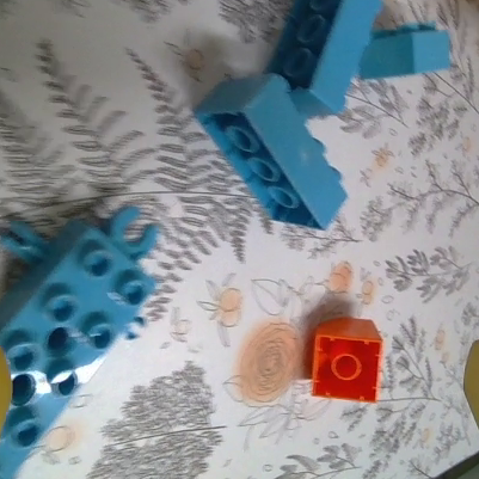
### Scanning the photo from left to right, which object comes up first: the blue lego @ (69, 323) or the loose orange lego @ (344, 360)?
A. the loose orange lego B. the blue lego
B.

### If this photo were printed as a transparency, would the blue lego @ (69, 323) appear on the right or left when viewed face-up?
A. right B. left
B.

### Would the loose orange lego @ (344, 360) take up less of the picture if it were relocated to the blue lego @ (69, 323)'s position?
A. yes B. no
B.

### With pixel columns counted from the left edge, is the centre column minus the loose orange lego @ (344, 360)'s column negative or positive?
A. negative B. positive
A.

